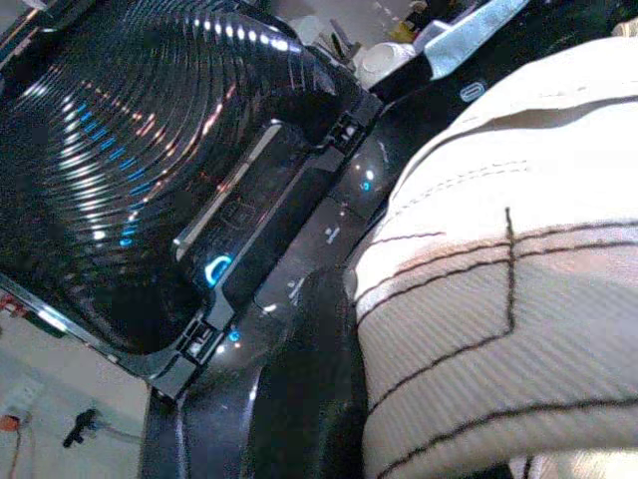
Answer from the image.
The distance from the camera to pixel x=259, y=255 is 426 millimeters.
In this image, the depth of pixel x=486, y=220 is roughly 66 millimeters.
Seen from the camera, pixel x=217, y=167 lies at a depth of 445 millimeters.
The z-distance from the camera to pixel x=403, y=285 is 66 millimeters.
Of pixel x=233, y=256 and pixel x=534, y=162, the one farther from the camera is pixel x=233, y=256.
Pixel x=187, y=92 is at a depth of 459 millimeters.
